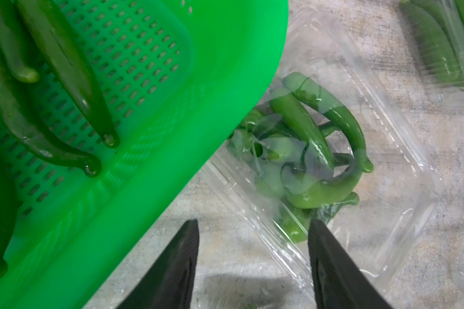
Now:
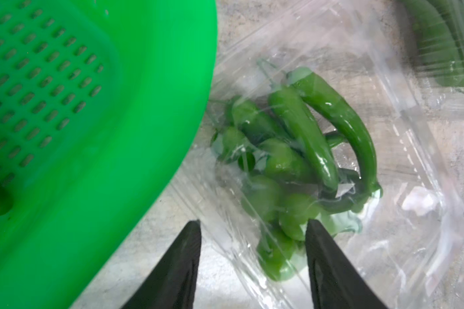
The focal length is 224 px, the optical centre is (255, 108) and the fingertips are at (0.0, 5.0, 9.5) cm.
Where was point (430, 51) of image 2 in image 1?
[429, 52]
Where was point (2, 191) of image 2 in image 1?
[114, 131]
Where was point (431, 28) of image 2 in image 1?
[430, 34]
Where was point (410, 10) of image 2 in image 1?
[412, 19]
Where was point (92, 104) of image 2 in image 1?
[172, 77]
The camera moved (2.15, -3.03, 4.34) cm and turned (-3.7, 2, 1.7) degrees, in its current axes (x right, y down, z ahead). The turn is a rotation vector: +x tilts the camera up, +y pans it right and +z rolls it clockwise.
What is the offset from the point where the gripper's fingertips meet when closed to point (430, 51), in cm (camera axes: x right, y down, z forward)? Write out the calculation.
Same point in image 1: (429, 52)
Lens distortion: small
Corrected for the turn = (429, 52) rotated by (3.7, -2, -1.7) degrees = (418, 33)
Parallax in y = 33 − 51 = -18 px
Pixels from centre = 33 − 108 = -75 px
Depth = (focal length × move down − pixels from centre × move ahead) ÷ parallax = (224 × (-3.03) − (-75) × 4.34) ÷ (-18) = (-678.72 − (-325.5)) ÷ (-18) = -353.22 ÷ (-18) = 19.6 cm
Right of the camera ≈ 15.4 cm
Down from the camera ≈ -4.7 cm
From the fingertips = (right, down, depth) − fingertips = (15.4, -4.7, 19.6) − (0.0, 5.0, 9.5) = (15.4, -9.7, 10.1) cm
Would closing now pinch that exact spot? no
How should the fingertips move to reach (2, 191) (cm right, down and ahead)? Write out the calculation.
Same point in image 1: (114, 131)
Lens distortion: small
Corrected for the turn = (114, 131) rotated by (3.7, -2, -1.7) degrees = (104, 121)
Parallax in x = 104 − 2 = 102 px
Pixels from centre = 104 − 255 = -151 px
Depth = (focal length × move right − pixels from centre × move ahead) ÷ parallax = (224 × 2.15 − (-151) × 4.34) ÷ 102 = (481.6 − (-655.34)) ÷ 102 = 1136.94 ÷ 102 = 11.1 cm
Right of the camera ≈ -12.6 cm
Down from the camera ≈ 3.9 cm
From the fingertips = (right, down, depth) − fingertips = (-12.6, 3.9, 11.1) − (0.0, 5.0, 9.5) = (-12.6, -1.1, 1.6) cm
Would closing now pinch that exact spot? no
